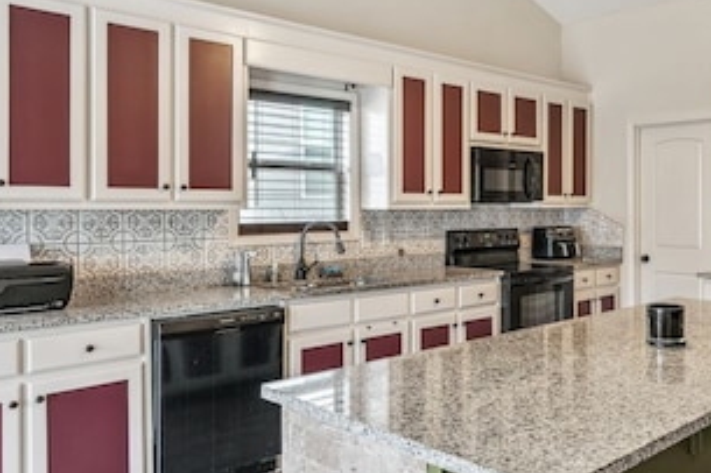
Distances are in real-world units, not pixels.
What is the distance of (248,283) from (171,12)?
1.42m

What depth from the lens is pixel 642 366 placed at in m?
1.82

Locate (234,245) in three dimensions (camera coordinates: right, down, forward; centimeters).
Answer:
(-63, 5, 416)

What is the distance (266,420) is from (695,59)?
3835 mm

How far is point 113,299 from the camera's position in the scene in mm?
3670

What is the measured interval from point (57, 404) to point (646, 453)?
2513mm

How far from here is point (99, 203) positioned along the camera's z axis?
344 cm

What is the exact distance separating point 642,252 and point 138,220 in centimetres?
362

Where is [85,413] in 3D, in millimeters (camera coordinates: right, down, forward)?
(-1045, 711, 3178)

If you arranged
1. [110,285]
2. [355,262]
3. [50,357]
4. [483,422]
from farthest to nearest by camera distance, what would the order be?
[355,262]
[110,285]
[50,357]
[483,422]

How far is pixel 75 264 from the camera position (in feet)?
12.0

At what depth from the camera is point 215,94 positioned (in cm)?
377

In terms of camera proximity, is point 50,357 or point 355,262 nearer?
point 50,357

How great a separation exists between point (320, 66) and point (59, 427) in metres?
2.21

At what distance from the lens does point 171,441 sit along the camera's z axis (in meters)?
3.38

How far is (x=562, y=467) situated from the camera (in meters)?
1.18

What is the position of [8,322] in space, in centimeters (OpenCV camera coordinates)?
(-126, 32, 303)

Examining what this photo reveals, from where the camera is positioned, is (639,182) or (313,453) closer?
(313,453)

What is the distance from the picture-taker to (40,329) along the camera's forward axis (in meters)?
3.06

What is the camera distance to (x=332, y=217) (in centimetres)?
459

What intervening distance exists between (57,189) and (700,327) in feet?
8.80

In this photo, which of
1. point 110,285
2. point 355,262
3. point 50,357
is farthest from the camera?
point 355,262

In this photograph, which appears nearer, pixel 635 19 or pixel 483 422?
pixel 483 422
